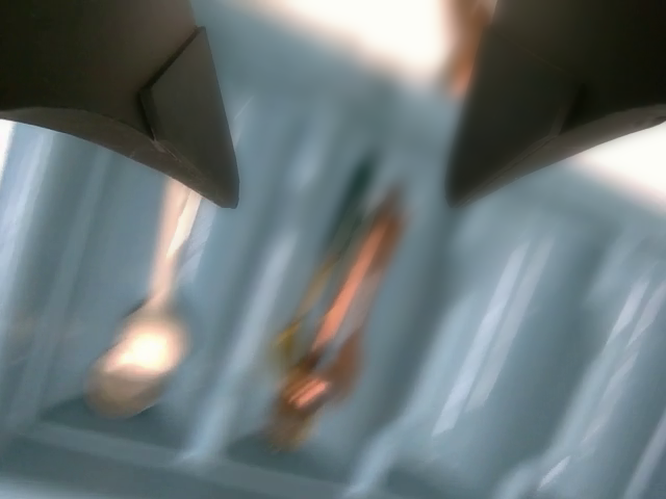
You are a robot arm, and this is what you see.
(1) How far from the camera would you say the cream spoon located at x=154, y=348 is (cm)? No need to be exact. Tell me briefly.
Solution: The camera is 27 cm from the cream spoon located at x=154, y=348.
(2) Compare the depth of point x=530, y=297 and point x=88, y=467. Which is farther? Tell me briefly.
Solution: The farther one is point x=530, y=297.
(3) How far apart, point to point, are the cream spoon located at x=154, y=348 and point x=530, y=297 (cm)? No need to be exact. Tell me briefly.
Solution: I'd say 28 cm.
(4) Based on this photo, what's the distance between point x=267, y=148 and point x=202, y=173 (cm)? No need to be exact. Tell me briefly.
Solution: My estimate is 18 cm.
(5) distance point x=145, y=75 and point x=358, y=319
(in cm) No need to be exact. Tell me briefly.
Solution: 26 cm or so.
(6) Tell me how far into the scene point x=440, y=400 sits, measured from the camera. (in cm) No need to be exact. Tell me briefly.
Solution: It's about 34 cm away.
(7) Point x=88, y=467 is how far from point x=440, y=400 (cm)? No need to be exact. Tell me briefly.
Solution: That's roughly 26 cm.
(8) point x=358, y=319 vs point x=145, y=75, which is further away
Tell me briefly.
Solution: My answer is point x=358, y=319.
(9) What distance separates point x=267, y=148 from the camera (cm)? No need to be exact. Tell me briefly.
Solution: It's about 28 cm away.
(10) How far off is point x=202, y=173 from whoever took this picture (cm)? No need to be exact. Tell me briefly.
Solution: Approximately 10 cm.
